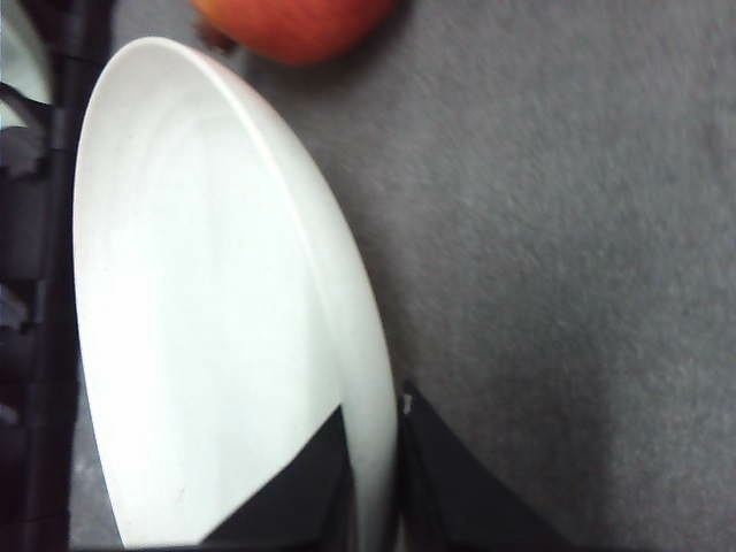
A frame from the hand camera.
estimated depth of the spot at pixel (441, 469) (mm) ... 87
shallower of the pomegranate at (293, 25) and the spot at pixel (270, 508) ... spot at pixel (270, 508)
depth to the spot at pixel (610, 326) (mm) ... 146
the spot at pixel (405, 275)-the spot at pixel (142, 465) closer to camera ... spot at pixel (405, 275)
